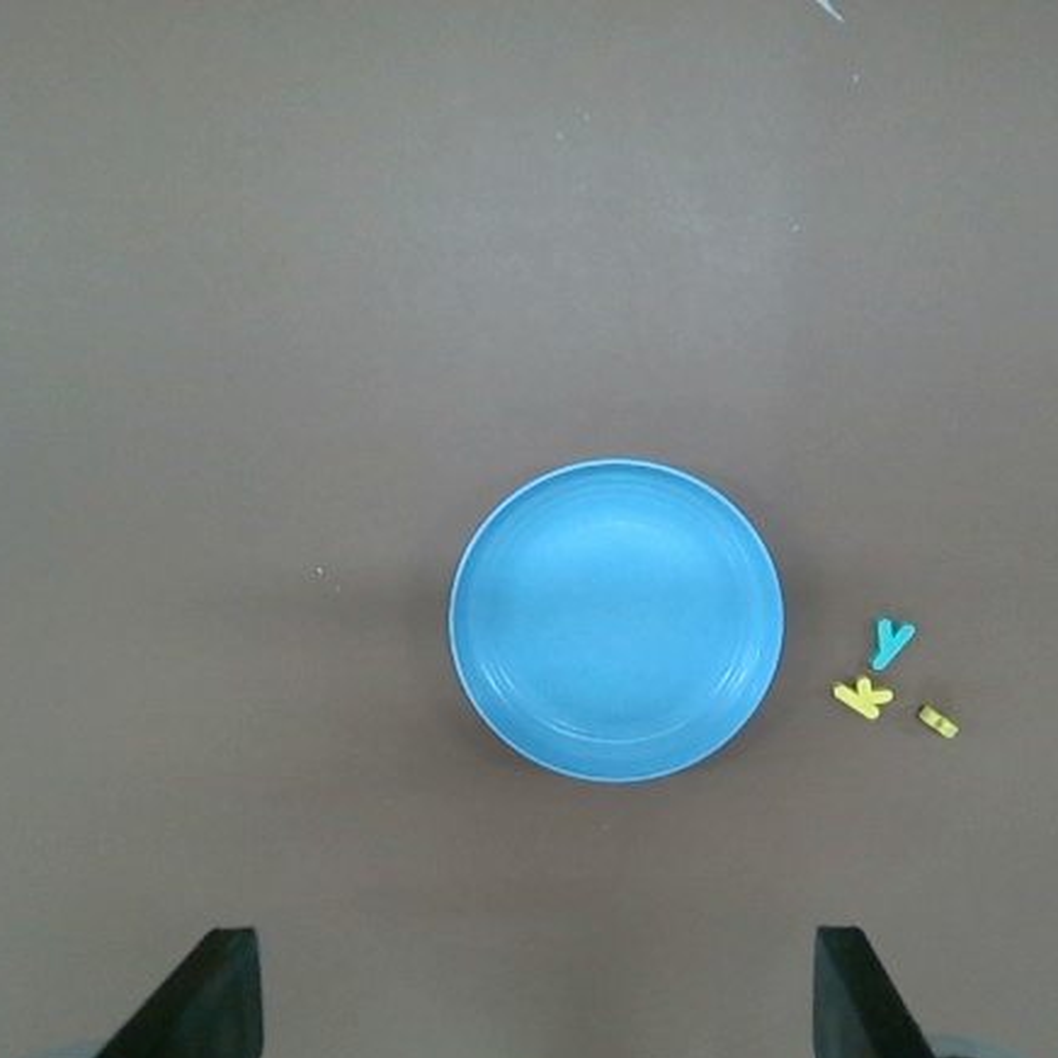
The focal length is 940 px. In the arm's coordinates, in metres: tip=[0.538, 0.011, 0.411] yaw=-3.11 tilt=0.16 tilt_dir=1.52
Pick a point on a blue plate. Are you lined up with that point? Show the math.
Blue plate: at (617, 593)
Spot straight below the gripper: (589, 528)
Offset right in the image ≈ 0.016 m
Offset up in the image ≈ -0.041 m
Image right, in the arm's axes = (cos(yaw), sin(yaw)) = (cos(-3.11), sin(-3.11)) = (-1.000, -0.032)
Image up, in the arm's axes = (-sin(yaw), cos(yaw)) = (0.032, -1.000)
Move = offset right × image right + offset up × image up = 0.016 × (-1.000, -0.032) + (-0.041) × (0.032, -1.000) = (-0.017, 0.040) m
New position = tip + move = (0.538, 0.011) + (-0.017, 0.040) = (0.521, 0.051) m
Distance to move = √((-0.017)² + 0.040²) = 0.043 m
Lined up (within 0.02 m)? 0.043 ≥ 0.02, so no
